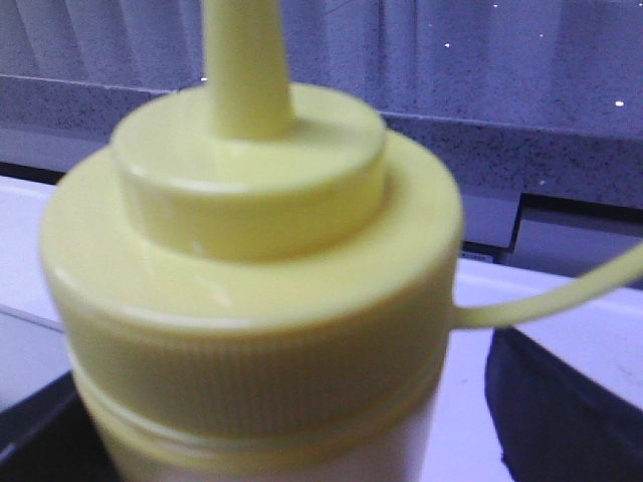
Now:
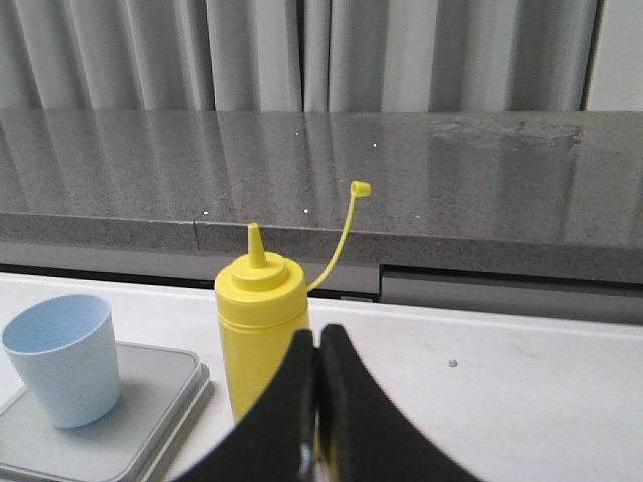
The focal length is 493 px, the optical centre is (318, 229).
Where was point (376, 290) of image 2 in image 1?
[503, 241]
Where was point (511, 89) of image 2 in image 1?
out of view
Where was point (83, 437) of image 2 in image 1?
out of view
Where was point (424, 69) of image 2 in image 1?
out of view
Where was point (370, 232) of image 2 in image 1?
[522, 126]
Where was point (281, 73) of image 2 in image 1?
out of view
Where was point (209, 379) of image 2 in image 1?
hidden
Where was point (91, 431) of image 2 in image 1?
out of view
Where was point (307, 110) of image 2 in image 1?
out of view
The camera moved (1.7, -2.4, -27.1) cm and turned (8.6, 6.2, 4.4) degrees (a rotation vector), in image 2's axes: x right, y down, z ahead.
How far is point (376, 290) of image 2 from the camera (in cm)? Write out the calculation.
Match in image 1: (503, 241)
Lens distortion: small
Without the rotation = (503, 241) rotated by (-8.6, -6.2, -4.4) degrees = (449, 302)
Parallax in x = 449 - 376 = 73 px
Pixels from centre = 449 - 318 = 131 px
Depth = (focal length * move right - pixels from centre * move ahead) / parallax = (493 * 1.7 - 131 * (-27.1)) / 73 = (838.1 - (-3550.1)) / 73 = 4388.2 / 73 = 60.1 cm
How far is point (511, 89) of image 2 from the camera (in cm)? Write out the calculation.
Match in image 1: out of view, so can't triangulate
Depth ~ 105.4 cm
